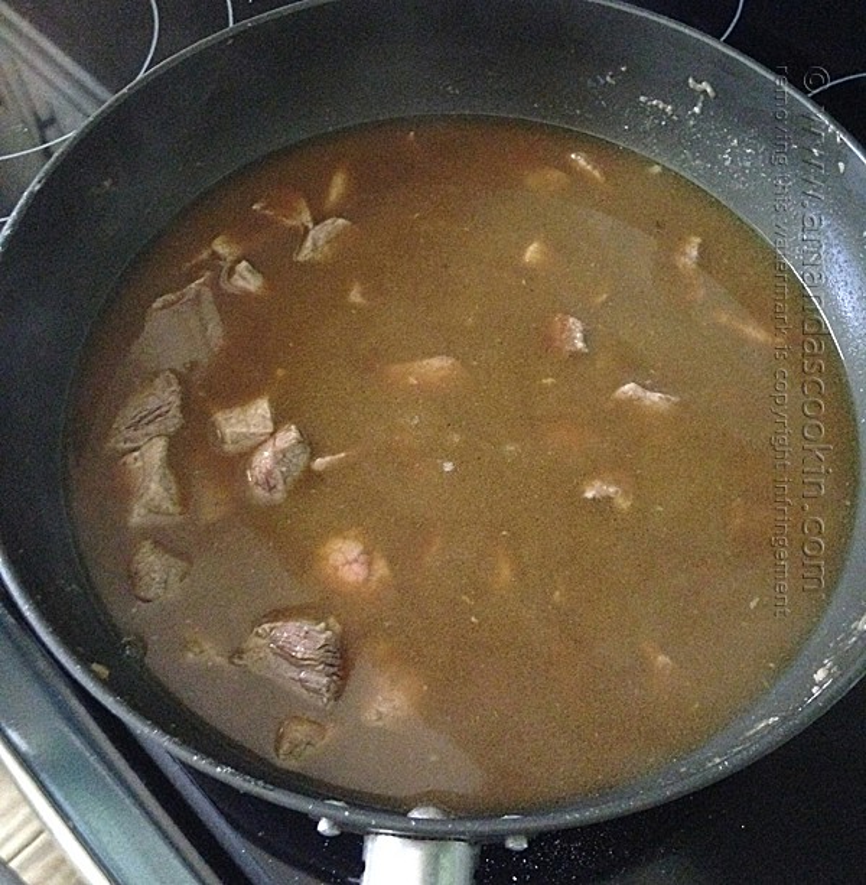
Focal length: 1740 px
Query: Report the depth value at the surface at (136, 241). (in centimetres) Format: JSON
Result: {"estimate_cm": 69.0}
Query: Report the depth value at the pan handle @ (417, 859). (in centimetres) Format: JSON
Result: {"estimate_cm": 51.6}
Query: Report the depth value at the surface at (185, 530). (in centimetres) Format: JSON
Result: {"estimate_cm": 62.3}
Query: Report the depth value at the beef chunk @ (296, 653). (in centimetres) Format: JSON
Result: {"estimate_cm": 59.2}
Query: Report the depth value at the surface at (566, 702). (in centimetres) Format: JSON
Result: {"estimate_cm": 59.6}
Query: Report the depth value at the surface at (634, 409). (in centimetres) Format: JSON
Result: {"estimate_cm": 65.0}
